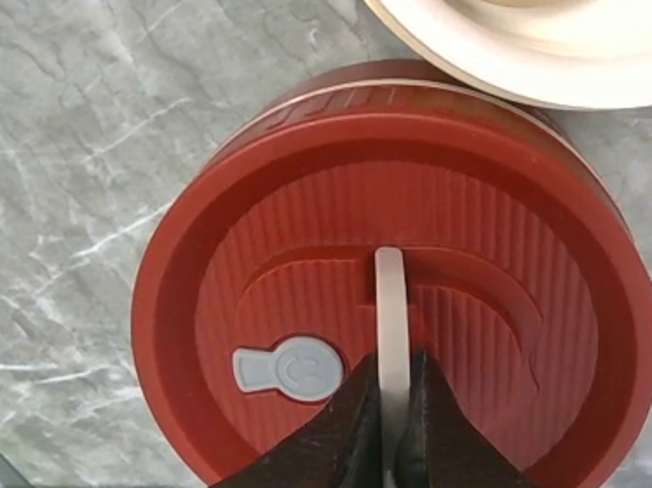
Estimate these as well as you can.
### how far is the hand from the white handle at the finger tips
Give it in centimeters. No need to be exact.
About 2cm

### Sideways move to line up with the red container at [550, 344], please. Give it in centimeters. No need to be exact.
Right: 3cm

